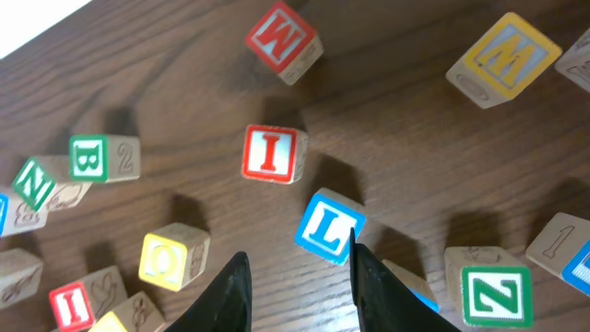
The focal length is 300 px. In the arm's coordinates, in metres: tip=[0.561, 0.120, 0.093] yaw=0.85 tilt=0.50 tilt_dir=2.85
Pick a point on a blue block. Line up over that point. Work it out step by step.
Blue block: at (330, 218)
Where the gripper would land: (320, 233)
Gap right in the picture ≈ 0.005 m
Gap up in the picture ≈ 0.007 m
Picture right, in the arm's axes = (cos(yaw), sin(yaw)) = (cos(0.85), sin(0.85)) = (0.660, 0.751)
Picture up, in the arm's axes = (-sin(yaw), cos(yaw)) = (-0.751, 0.660)
Move = gap right * picture right + gap up * picture up = 0.005 * (0.660, 0.751) + 0.007 * (-0.751, 0.660) = (-0.002, 0.008) m
New position = tip + move = (0.561, 0.120) + (-0.002, 0.008) = (0.559, 0.128) m
Length of the move = sqrt((-0.002)^2 + 0.008^2) = 0.008 m
Lined up before moving (within 0.02 m)? 0.008 < 0.02, so yes
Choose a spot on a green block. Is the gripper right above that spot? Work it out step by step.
Green block: at (496, 287)
Where the gripper would land: (320, 233)
Gap right in the picture ≈ 0.085 m
Gap up in the picture ≈ -0.023 m
Picture right, in the arm's axes = (cos(yaw), sin(yaw)) = (cos(0.85), sin(0.85)) = (0.660, 0.751)
Picture up, in the arm's axes = (-sin(yaw), cos(yaw)) = (-0.751, 0.660)
Move = gap right * picture right + gap up * picture up = 0.085 * (0.660, 0.751) + (-0.023) * (-0.751, 0.660) = (0.073, 0.049) m
New position = tip + move = (0.561, 0.120) + (0.073, 0.049) = (0.634, 0.169) m
Length of the move = sqrt(0.073^2 + 0.049^2) = 0.088 m
Lined up (within 0.02 m)? 0.088 >= 0.02, so no
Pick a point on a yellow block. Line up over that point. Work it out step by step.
Yellow block: at (162, 263)
Where the gripper would land: (320, 233)
Gap right in the picture ≈ -0.097 m
Gap up in the picture ≈ -0.024 m
Picture right, in the arm's axes = (cos(yaw), sin(yaw)) = (cos(0.85), sin(0.85)) = (0.660, 0.751)
Picture up, in the arm's axes = (-sin(yaw), cos(yaw)) = (-0.751, 0.660)
Move = gap right * picture right + gap up * picture up = -0.097 * (0.660, 0.751) + (-0.024) * (-0.751, 0.660) = (-0.046, -0.089) m
New position = tip + move = (0.561, 0.120) + (-0.046, -0.089) = (0.515, 0.031) m
Length of the move = sqrt((-0.046)^2 + (-0.089)^2) = 0.100 m
Lined up before moving (within 0.02 m)? 0.100 >= 0.02, so no
